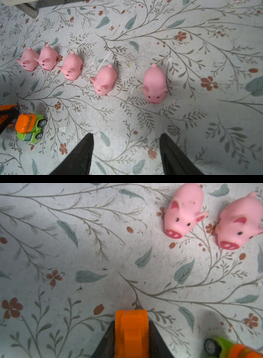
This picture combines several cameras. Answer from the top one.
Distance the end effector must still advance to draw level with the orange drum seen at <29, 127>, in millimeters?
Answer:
69 millimeters
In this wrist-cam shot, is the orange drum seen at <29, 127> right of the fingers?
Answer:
No
